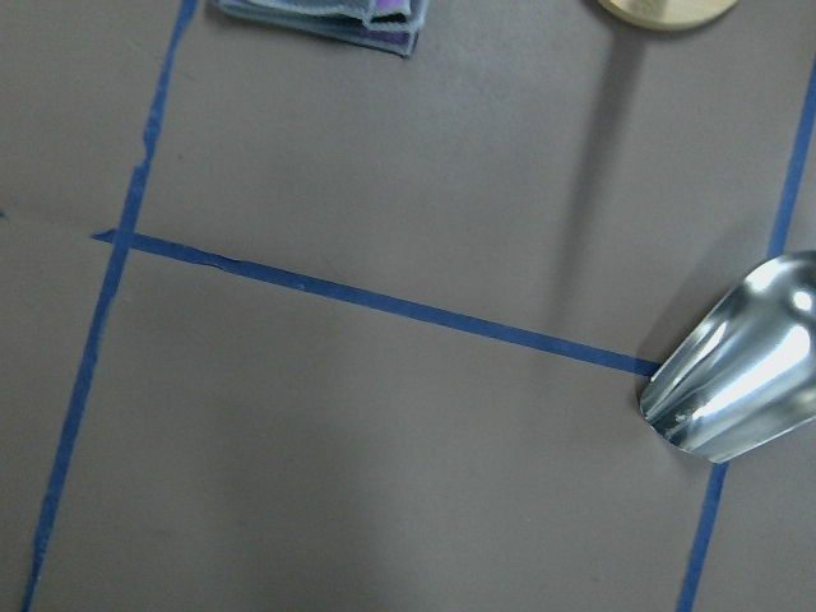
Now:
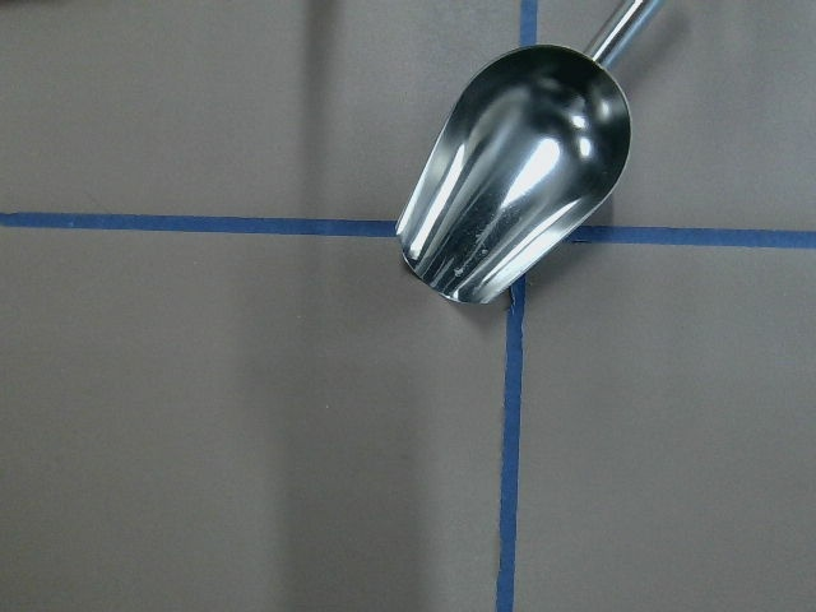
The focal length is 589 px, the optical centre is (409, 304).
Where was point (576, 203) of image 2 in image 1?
[814, 389]
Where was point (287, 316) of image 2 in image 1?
[507, 425]
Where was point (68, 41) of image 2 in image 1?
[332, 94]
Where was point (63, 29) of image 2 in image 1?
[328, 80]
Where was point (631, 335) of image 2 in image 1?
[813, 504]
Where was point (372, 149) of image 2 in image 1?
[621, 283]
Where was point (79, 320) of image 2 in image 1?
[293, 386]
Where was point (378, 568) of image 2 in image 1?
out of view
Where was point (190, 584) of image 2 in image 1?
out of view
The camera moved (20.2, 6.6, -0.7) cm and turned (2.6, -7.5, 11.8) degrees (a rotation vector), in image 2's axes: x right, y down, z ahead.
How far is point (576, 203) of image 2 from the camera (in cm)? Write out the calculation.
In image 1: (814, 389)
Lens distortion: small
Corrected for the turn = (814, 389) rotated by (-2.6, 7.5, -11.8) degrees = (955, 324)
Disparity in x = 955 - 576 = 379 px
Pixels from centre = 955 - 409 = 546 px
Depth = (focal length · move right - pixels from centre · move ahead) / disparity = (589 · 20.2 - 546 · (-0.7)) / 379 = (11897.8 - (-382.2)) / 379 = 12280 / 379 = 32.4 cm
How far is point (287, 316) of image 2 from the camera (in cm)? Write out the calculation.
In image 1: (507, 425)
Lens distortion: small
Corrected for the turn = (507, 425) rotated by (-2.6, 7.5, -11.8) degrees = (616, 426)
Disparity in x = 616 - 287 = 329 px
Pixels from centre = 616 - 409 = 207 px
Depth = (focal length · move right - pixels from centre · move ahead) / disparity = (589 · 20.2 - 207 · (-0.7)) / 329 = (11897.8 - (-144.9)) / 329 = 12042.7 / 329 = 36.6 cm
